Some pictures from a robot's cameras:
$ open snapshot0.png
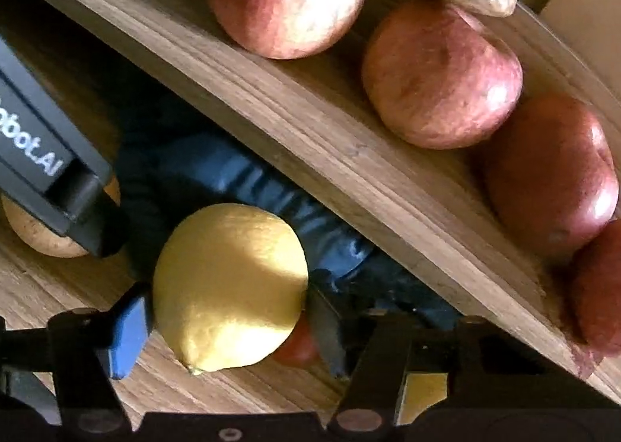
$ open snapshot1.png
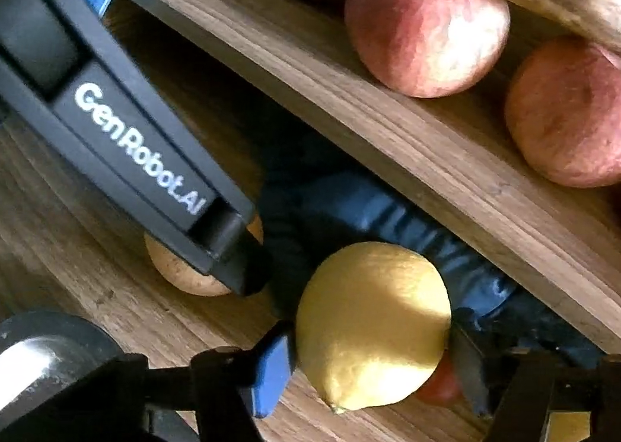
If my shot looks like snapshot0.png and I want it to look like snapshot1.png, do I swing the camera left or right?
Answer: left
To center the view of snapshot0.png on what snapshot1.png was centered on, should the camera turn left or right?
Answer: left
